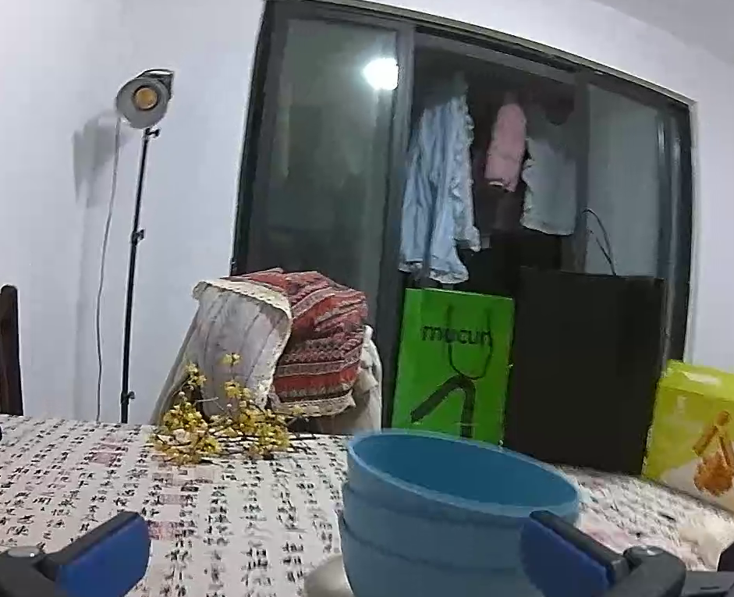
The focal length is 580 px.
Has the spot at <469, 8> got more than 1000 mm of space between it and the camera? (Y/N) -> Y
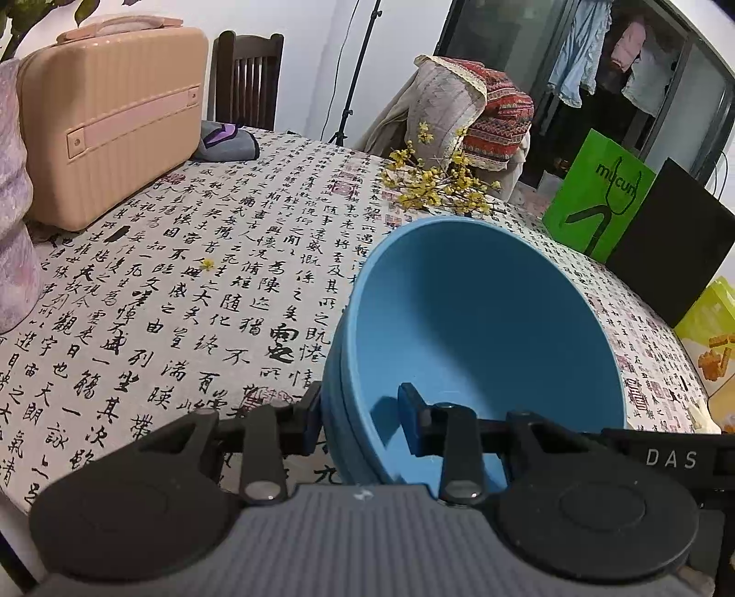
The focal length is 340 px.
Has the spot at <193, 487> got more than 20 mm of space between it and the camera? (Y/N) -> Y
